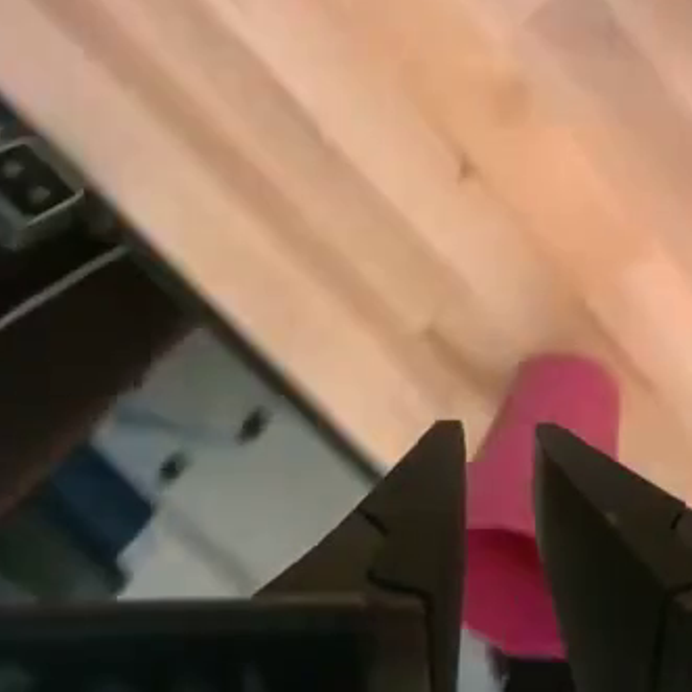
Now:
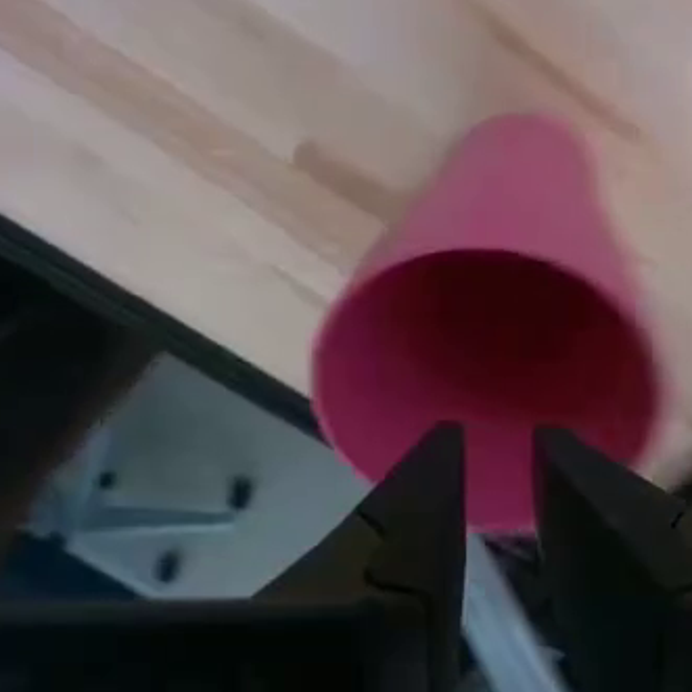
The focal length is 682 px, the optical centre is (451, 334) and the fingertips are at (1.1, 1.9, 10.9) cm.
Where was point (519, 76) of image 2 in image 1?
[578, 326]
